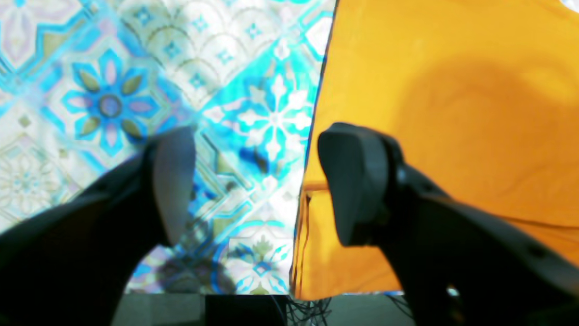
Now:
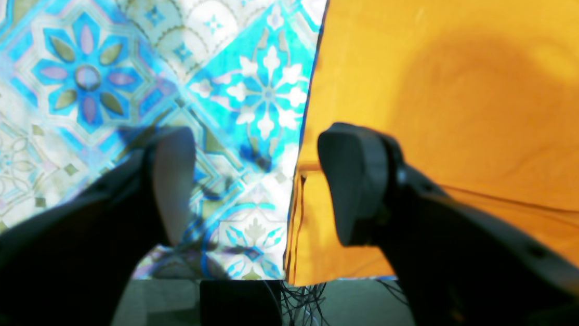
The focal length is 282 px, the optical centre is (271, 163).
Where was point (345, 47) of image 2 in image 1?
[347, 75]
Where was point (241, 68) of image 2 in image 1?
[250, 96]
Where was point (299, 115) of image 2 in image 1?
[304, 138]
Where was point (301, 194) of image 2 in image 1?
[307, 212]
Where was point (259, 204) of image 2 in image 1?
[266, 221]
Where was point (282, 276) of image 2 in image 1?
[289, 290]
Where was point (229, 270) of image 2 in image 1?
[238, 285]
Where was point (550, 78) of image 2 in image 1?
[544, 100]
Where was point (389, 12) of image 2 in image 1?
[388, 42]
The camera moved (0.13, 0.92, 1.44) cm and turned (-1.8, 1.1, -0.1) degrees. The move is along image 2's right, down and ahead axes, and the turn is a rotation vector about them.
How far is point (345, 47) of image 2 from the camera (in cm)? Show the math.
In image 1: (347, 75)
Lens distortion: small
With the camera's turn undone = (347, 75) rotated by (1.8, -1.1, 0.1) degrees = (342, 66)
Parallax in y = 66 - 47 = 19 px
Pixels from centre = 66 - 163 = -97 px
Depth = (focal length × move down - pixels from centre × move ahead) / parallax = (282 × 0.92 - (-97) × 1.44) / 19 = (259.44 - (-139.68)) / 19 = 399.12 / 19 = 21.0 cm
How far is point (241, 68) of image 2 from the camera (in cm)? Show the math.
In image 1: (250, 96)
Lens distortion: small
With the camera's turn undone = (250, 96) rotated by (1.8, -1.1, 0.1) degrees = (244, 86)
Parallax in y = 86 - 68 = 18 px
Pixels from centre = 86 - 163 = -77 px
Depth = (focal length × move down - pixels from centre × move ahead) / parallax = (282 × 0.92 - (-77) × 1.44) / 18 = (259.44 - (-110.88)) / 18 = 370.32 / 18 = 20.6 cm
